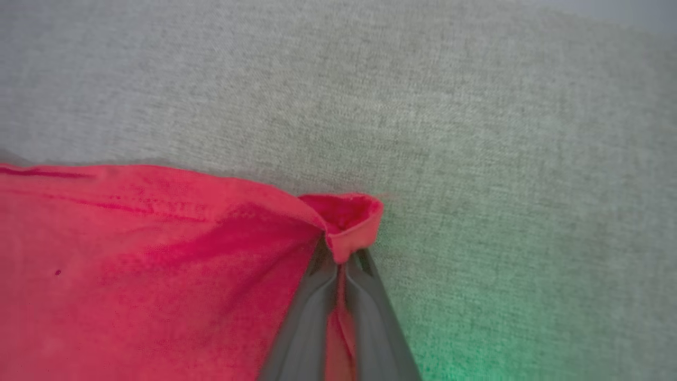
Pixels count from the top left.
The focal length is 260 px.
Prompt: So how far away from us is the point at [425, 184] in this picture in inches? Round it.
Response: Somewhere near 4 in.

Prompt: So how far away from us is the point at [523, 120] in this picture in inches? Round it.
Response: Somewhere near 4 in.

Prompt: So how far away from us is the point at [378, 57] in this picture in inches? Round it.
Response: Somewhere near 5 in.

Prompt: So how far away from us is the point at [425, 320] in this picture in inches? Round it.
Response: Somewhere near 4 in.

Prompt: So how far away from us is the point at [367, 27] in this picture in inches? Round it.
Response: Somewhere near 5 in.

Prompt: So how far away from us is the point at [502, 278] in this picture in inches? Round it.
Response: Somewhere near 4 in.

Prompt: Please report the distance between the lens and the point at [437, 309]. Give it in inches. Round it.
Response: 4 in or so.

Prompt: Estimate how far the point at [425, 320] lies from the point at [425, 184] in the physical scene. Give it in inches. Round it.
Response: Straight line: 2 in.

